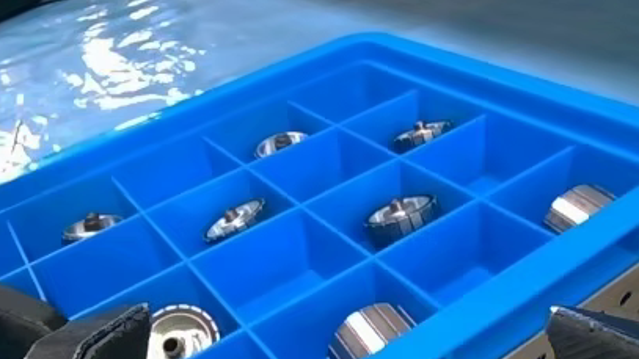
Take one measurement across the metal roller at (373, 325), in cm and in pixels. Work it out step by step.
True span ≈ 3.0 cm
Edges: (328, 358), (400, 307)
Span in pixels = √((400 − 328)² + (358 − 307)²) = 88 px
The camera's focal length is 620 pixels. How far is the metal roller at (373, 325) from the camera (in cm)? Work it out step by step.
Distance = focal length × true span / span in pixels = 620 × 3.0 / 88 = 21.1 cm
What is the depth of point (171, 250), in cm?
26.1
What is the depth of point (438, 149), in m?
0.280
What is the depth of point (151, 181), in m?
0.321
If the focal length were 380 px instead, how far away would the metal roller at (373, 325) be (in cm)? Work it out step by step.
Distance = focal length × true span / span in pixels = 380 × 3.0 / 88 = 13.0 cm
